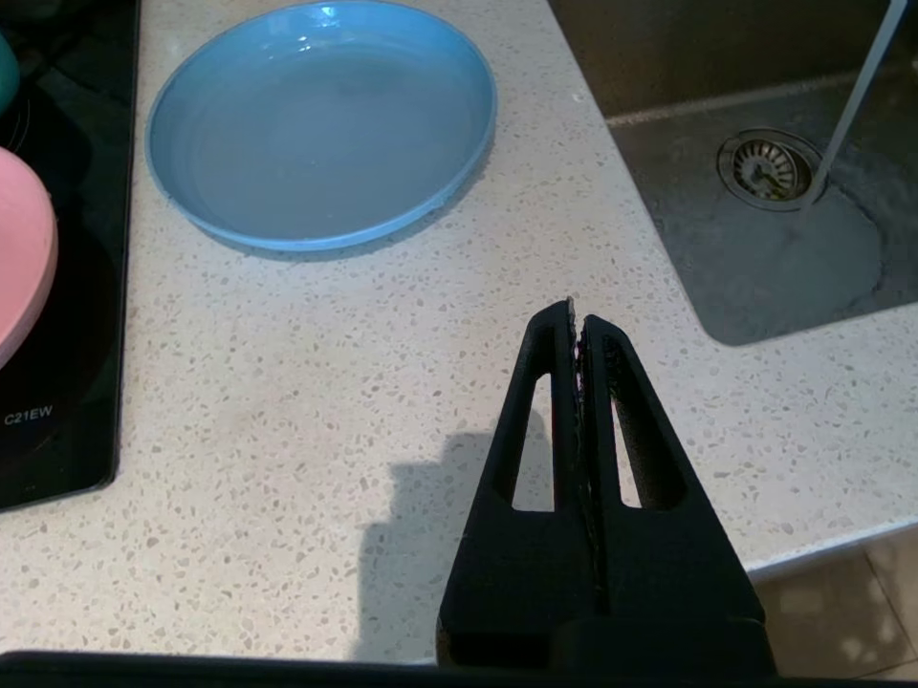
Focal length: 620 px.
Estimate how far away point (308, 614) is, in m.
0.260
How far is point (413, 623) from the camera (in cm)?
25.5
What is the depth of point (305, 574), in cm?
26.9
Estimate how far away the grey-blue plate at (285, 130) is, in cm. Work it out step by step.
True span ≈ 19.9 cm
Opposite edges: (145, 144), (496, 109)
Span in pixels = √((496 - 145)² + (144 - 109)²) = 353 px
Depth = focal length · true span / span in pixels = 620 · 19.9 / 353 = 35.0 cm
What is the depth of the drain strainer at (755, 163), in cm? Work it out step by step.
True span ≈ 10.0 cm
Opposite edges: (719, 151), (810, 183)
Span in pixels = √((810 - 719)² + (183 - 151)²) = 96 px
Depth = focal length · true span / span in pixels = 620 · 10.0 / 96 = 64.6 cm
